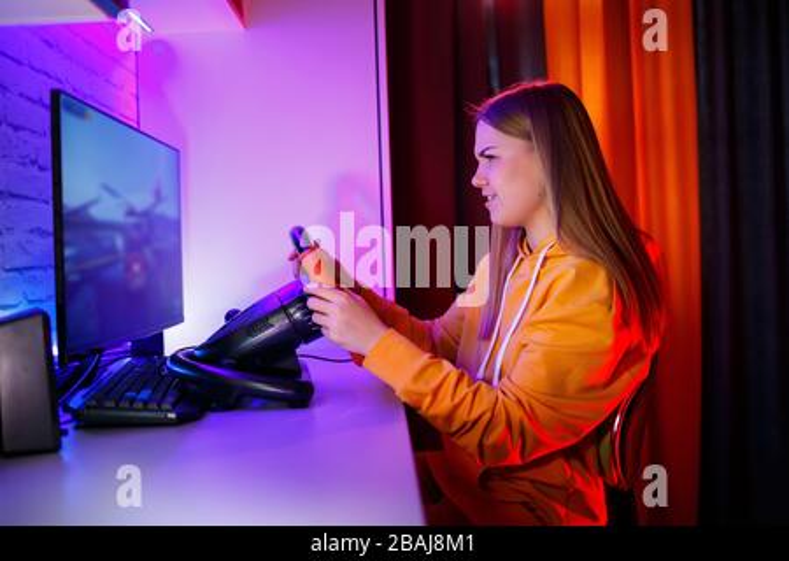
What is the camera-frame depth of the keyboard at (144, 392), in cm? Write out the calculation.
Edge pixels: (66, 404), (203, 401)
Actual span across the view: about 20.1 cm
Apparent span = sqrt((203 - 66)^2 + (404 - 401)^2) = 137 px
Focal length: about 530 px
Depth = focal length * actual span / apparent span = 530 * 20.1 / 137 = 77.8 cm
